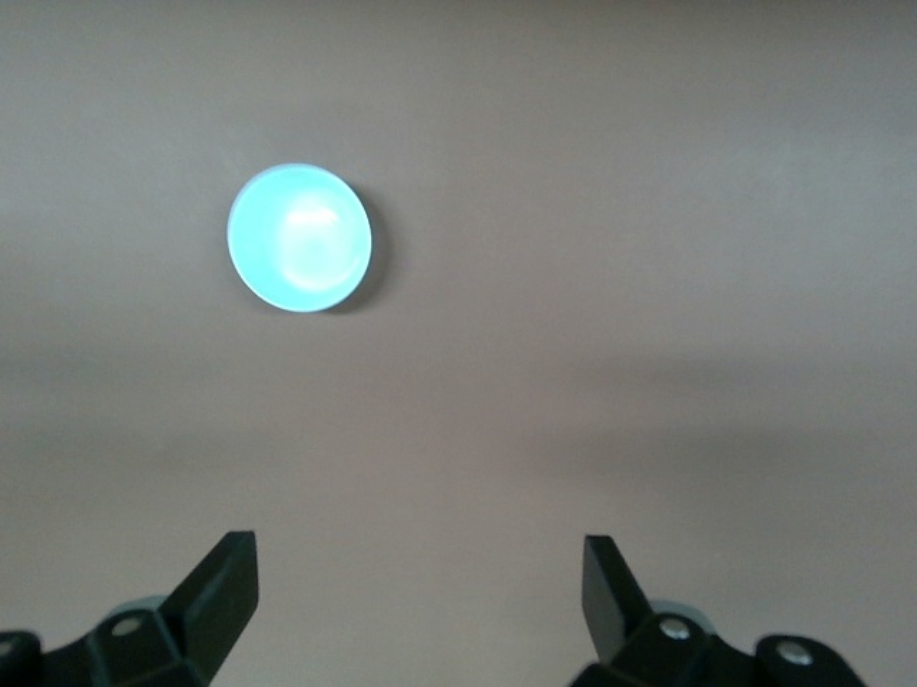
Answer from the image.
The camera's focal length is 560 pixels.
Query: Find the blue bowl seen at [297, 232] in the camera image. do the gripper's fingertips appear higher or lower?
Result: Lower
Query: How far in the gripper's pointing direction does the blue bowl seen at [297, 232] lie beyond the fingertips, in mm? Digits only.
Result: 350
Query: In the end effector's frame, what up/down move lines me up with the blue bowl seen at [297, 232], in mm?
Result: up: 122
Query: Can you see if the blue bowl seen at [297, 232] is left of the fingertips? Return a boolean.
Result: True
